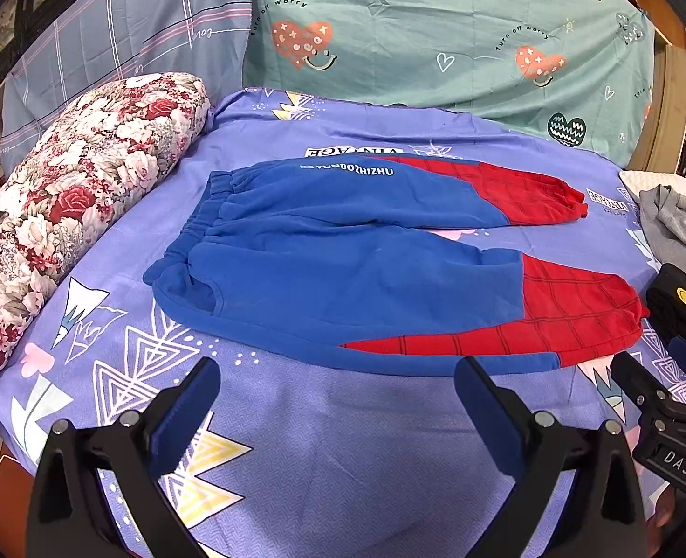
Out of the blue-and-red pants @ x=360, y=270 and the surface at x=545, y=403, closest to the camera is the surface at x=545, y=403.
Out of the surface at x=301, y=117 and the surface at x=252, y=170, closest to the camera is the surface at x=252, y=170.
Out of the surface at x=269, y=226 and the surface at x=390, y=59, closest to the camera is the surface at x=269, y=226.
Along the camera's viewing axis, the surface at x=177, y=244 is 29.6 cm out.
